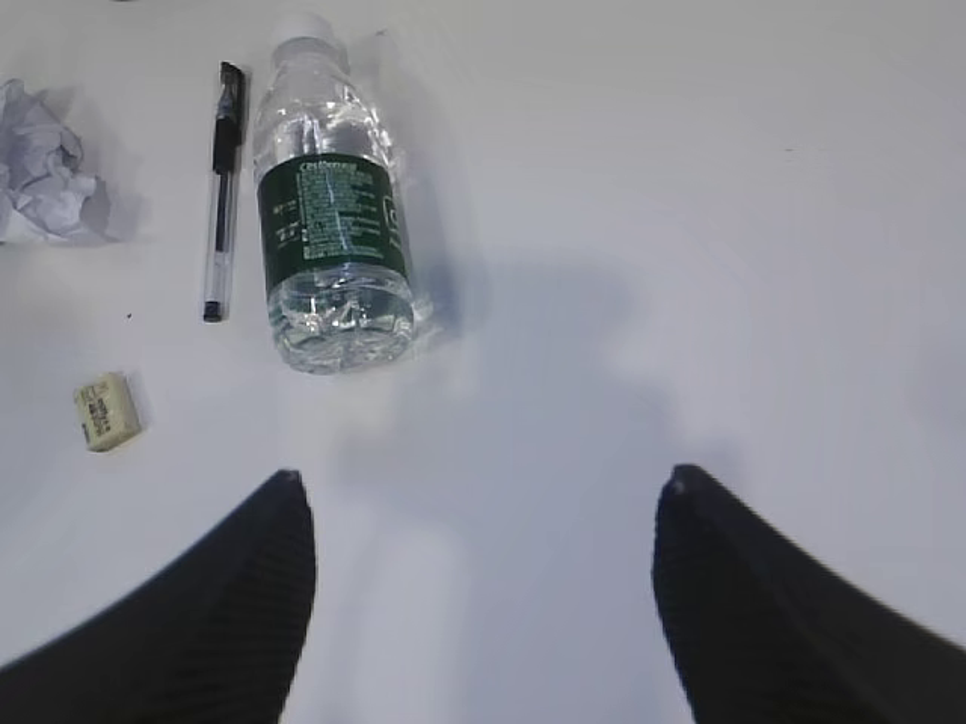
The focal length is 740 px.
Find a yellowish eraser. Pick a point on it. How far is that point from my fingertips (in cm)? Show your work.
Where the fingertips would meet: at (478, 489), depth ≈ 12.1 cm
Yellowish eraser: at (106, 408), depth ≈ 35.3 cm
Ahead = object depth - fingertip depth = 35.3 - 12.1 = 23.2 cm
Right of the fingertips ≈ -17.8 cm
Down from the fingertips ≈ 1.0 cm
Straight-line distance = √(ahead² + right² + down²) = √(23.2² + (-17.8)² + 1.0²) = 29.3 cm
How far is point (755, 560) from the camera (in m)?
0.09
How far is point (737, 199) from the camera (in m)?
0.33
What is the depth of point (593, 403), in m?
0.32
